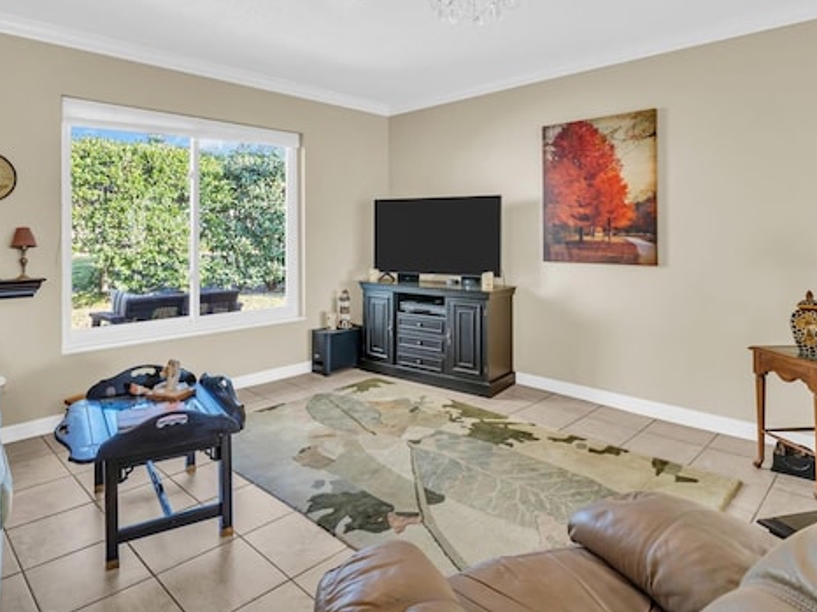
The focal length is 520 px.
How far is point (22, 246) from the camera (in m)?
3.354
